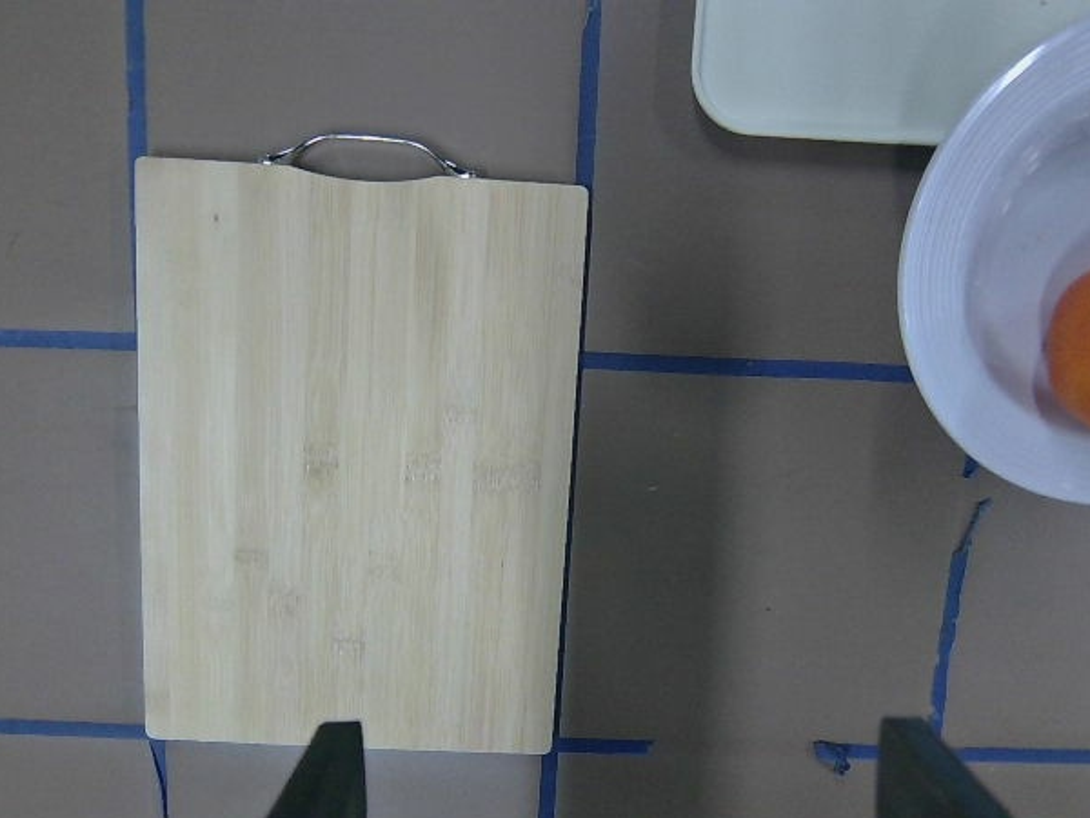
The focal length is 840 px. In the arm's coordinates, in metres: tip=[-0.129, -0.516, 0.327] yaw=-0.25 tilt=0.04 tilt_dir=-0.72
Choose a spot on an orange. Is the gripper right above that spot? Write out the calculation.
Orange: at (1085, 331)
Going straight down, the gripper lands at: (552, 466)
Offset right in the picture: about 0.253 m
Offset up in the picture: about 0.070 m
Picture right, in the arm's axes = (cos(yaw), sin(yaw)) = (cos(-0.25), sin(-0.25)) = (0.969, -0.247)
Picture up, in the arm's axes = (-sin(yaw), cos(yaw)) = (0.247, 0.969)
Move = offset right * picture right + offset up * picture up = 0.253 * (0.969, -0.247) + 0.070 * (0.247, 0.969) = (0.262, 0.005) m
New position = tip + move = (-0.129, -0.516) + (0.262, 0.005) = (0.133, -0.511) m
Length of the move = sqrt(0.262^2 + 0.005^2) = 0.262 m
Lined up (within 0.02 m)? 0.262 >= 0.02, so no
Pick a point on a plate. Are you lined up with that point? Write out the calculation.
Plate: at (1018, 209)
Going straight down, the gripper lands at: (552, 466)
Offset right in the picture: about 0.230 m
Offset up in the picture: about 0.130 m
Picture right, in the arm's axes = (cos(yaw), sin(yaw)) = (cos(-0.25), sin(-0.25)) = (0.969, -0.247)
Picture up, in the arm's axes = (-sin(yaw), cos(yaw)) = (0.247, 0.969)
Move = offset right * picture right + offset up * picture up = 0.230 * (0.969, -0.247) + 0.130 * (0.247, 0.969) = (0.255, 0.069) m
New position = tip + move = (-0.129, -0.516) + (0.255, 0.069) = (0.126, -0.447) m
Length of the move = sqrt(0.255^2 + 0.069^2) = 0.264 m
Lined up (within 0.02 m)? 0.264 >= 0.02, so no
